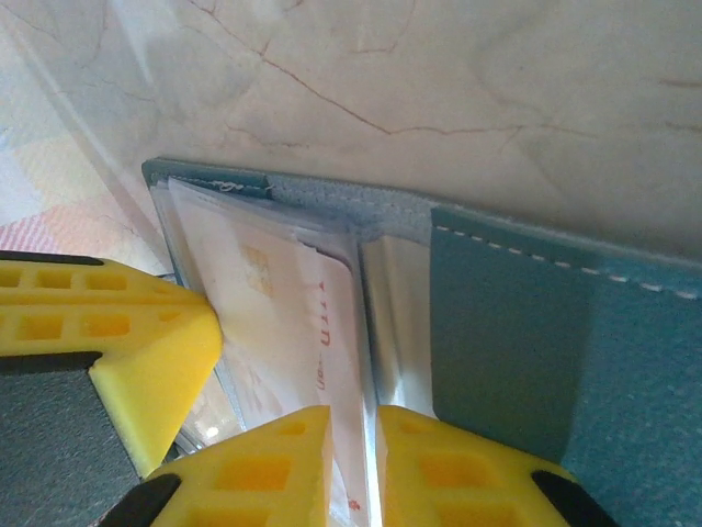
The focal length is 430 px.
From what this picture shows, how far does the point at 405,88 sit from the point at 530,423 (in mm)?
55

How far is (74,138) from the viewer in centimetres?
16.3

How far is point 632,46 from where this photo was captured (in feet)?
0.146

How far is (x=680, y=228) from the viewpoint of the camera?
0.049m

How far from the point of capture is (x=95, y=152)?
0.509 feet

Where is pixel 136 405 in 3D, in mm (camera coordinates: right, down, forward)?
(-45, 30, 92)

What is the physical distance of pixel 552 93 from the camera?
5.1 cm

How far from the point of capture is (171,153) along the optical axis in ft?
0.390

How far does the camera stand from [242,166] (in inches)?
3.93

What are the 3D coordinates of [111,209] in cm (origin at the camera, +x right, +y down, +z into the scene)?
(-9.5, -2.3, 17.3)

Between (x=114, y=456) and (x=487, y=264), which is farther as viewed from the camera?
(x=114, y=456)

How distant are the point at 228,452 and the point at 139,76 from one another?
0.096m

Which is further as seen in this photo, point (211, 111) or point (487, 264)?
point (211, 111)

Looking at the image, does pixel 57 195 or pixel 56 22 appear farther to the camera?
pixel 57 195

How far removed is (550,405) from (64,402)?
0.287 feet

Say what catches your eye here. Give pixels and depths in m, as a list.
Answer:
- pale card (296,317): 0.091 m

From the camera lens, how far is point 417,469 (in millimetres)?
65

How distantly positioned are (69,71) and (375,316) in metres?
0.131
